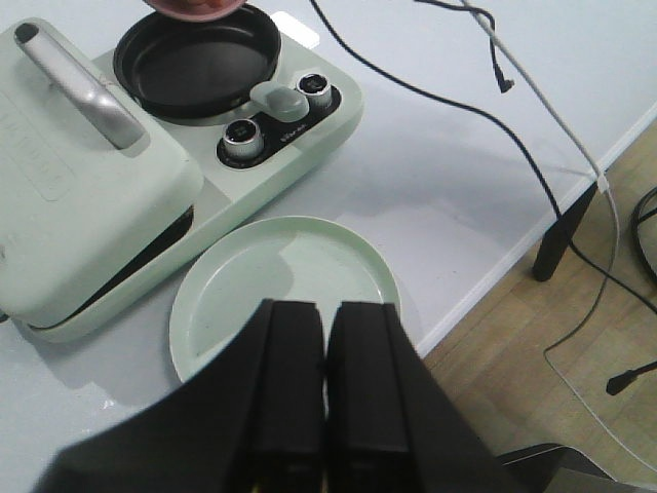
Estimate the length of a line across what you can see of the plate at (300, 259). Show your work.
Real size ≈ 17.4 cm
Opposite edges: (171, 317), (375, 250)
Apparent size = √((375 - 171)² + (317 - 250)²) = 215 px
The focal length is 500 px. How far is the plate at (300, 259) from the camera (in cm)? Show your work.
Distance from the camera = focal length · real size / apparent size = 500 · 17.4 / 215 = 40.5 cm
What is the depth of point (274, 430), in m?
0.072
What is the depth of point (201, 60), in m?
0.525
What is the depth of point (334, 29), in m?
0.628
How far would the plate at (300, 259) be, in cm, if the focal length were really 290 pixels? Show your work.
Distance from the camera = focal length · real size / apparent size = 290 · 17.4 / 215 = 23.5 cm
